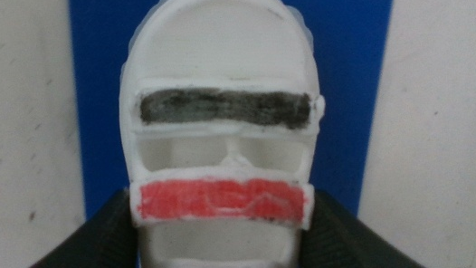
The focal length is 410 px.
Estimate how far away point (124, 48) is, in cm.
12.6
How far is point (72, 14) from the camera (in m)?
0.12
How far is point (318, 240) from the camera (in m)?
0.10
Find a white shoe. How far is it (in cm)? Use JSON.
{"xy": [223, 100], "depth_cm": 9.8}
